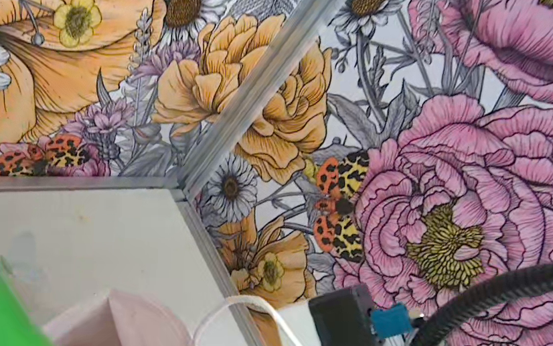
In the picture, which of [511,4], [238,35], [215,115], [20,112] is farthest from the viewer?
[215,115]

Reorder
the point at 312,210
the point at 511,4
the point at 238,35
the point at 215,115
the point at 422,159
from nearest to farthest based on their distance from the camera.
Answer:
the point at 511,4 < the point at 422,159 < the point at 238,35 < the point at 312,210 < the point at 215,115

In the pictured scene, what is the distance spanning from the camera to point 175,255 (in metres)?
0.729

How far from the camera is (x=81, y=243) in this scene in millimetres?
616

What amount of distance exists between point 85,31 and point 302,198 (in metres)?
0.411

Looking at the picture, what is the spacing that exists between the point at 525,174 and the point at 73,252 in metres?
0.577

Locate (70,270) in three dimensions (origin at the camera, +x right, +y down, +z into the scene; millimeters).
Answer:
(-286, 126, 574)

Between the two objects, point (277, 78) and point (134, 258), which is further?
point (277, 78)

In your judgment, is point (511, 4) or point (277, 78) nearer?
point (511, 4)

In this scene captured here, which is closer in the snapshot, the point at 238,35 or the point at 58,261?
the point at 58,261

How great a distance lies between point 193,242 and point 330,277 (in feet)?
0.780

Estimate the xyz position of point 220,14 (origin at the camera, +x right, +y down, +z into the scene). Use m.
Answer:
(-0.085, -0.206, 0.657)

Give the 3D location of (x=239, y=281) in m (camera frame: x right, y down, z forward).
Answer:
(-0.075, 0.193, 0.846)

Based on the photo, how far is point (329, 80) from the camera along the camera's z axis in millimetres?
742

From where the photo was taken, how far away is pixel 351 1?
72.4 cm

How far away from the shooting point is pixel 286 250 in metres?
0.786

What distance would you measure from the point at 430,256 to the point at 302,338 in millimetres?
456

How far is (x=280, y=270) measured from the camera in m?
0.792

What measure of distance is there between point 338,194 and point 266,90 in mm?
211

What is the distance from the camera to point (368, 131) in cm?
70.4

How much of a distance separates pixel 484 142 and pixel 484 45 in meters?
0.107

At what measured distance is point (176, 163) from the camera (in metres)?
0.867

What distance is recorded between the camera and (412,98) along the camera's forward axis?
66.9 centimetres
